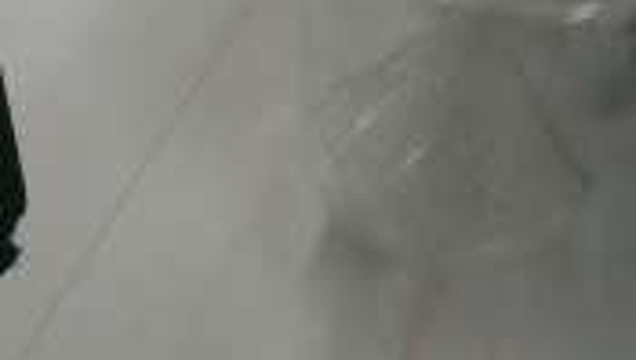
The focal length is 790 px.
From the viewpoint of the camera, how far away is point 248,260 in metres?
0.227

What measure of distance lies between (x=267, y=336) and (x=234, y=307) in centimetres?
1.2

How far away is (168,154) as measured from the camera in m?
0.244

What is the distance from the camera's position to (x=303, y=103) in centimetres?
25.4

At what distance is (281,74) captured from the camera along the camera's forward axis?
0.855ft

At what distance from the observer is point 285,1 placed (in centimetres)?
27.6

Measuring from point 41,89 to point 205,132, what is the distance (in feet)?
0.179

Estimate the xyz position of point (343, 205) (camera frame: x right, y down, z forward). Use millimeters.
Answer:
(8, 7, 229)

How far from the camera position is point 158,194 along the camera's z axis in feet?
0.775

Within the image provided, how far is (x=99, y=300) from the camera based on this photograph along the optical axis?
0.719 feet

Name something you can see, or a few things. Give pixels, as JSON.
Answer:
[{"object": "clear glass wall", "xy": [437, 125]}]

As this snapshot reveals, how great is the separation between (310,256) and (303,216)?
1.3 cm

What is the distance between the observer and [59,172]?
0.239m

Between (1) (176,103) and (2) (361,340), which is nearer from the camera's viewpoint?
(2) (361,340)

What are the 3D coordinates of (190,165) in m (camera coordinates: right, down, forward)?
(-0.038, -0.005, 0.242)

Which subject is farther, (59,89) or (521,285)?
(59,89)

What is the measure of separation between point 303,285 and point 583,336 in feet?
0.261
